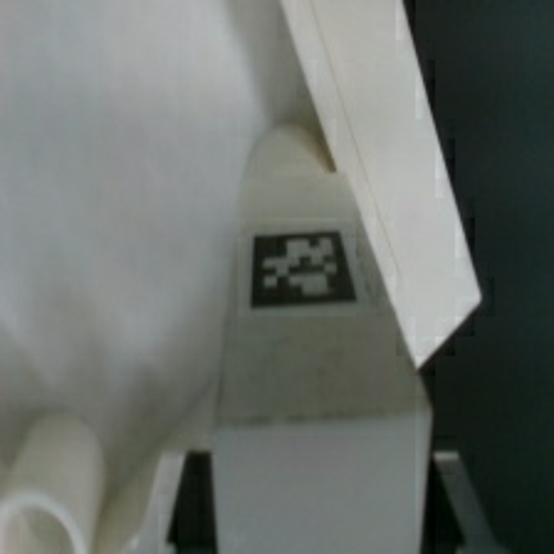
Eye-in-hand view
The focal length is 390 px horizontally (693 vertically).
How far from the camera would you say pixel 335,159 is? Roughly is fine. -> 11 cm.
Which of the two, pixel 142,340 or pixel 434,179, is further from the camera? -> Pixel 142,340.
Which one is closer to the lens, pixel 115,441 or pixel 438,28, in this image? -> Pixel 438,28.
How far does the camera sit from pixel 16,260? Roughly is fine. -> 14 cm.
What's the depth of pixel 65,233 in this frame? Roughly is fine. -> 14 cm.
What's the straight distance from pixel 115,441 over to pixel 16,260? Roughly is fine. -> 6 cm.
How far apart are pixel 434,179 and pixel 438,28 in real space, point to point? Roughly is fine. -> 4 cm.
